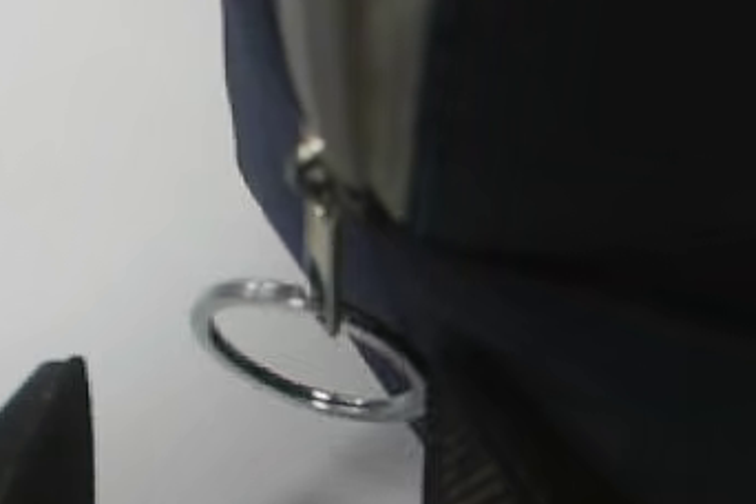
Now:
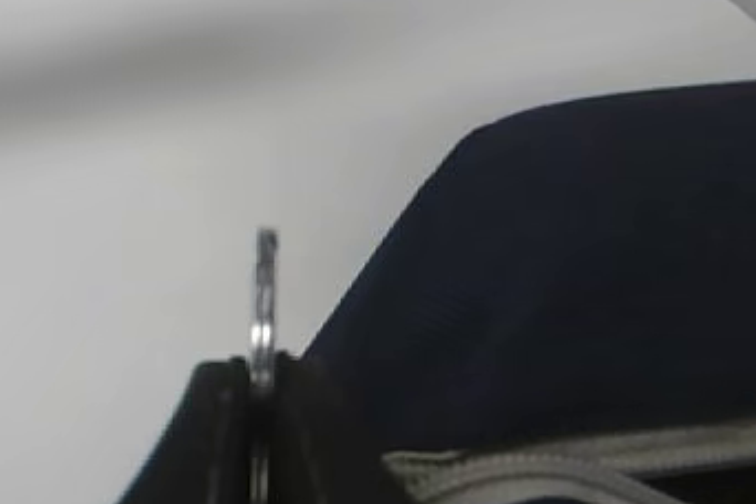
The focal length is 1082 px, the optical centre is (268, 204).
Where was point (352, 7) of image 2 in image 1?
out of view
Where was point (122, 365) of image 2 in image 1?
out of view
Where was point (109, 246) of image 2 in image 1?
out of view
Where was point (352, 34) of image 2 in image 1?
out of view
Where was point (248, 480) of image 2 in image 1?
on the gripper
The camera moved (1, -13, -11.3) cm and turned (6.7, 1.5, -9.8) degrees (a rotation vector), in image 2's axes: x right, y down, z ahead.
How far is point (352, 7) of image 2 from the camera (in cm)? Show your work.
Same point in image 1: out of view, so can't triangulate
Depth ≈ 58.6 cm
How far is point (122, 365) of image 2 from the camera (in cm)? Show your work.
Same point in image 1: out of view, so can't triangulate
Depth ≈ 41.7 cm
